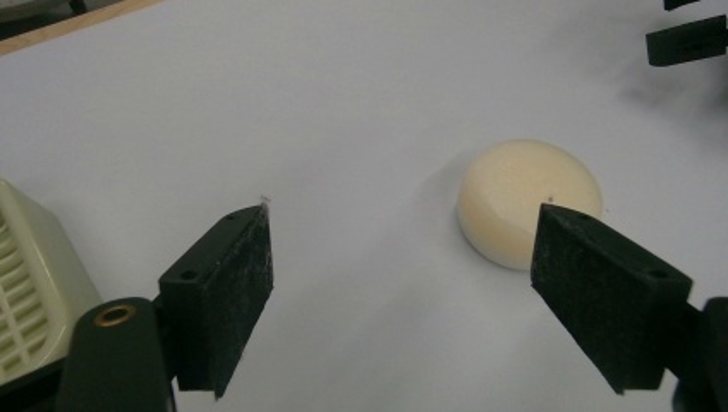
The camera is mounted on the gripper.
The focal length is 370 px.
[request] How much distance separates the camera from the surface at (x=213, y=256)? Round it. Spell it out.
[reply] seven centimetres
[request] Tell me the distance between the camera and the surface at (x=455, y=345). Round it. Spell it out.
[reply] seventeen centimetres
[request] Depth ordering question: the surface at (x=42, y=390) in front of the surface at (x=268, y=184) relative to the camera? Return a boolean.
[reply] true
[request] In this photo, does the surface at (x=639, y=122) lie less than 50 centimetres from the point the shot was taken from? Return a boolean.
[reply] true
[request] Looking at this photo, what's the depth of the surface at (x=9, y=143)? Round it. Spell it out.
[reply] twenty-four centimetres
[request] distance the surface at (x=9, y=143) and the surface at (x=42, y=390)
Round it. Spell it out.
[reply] twenty-six centimetres
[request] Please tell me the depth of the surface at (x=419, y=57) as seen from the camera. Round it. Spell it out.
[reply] thirty centimetres
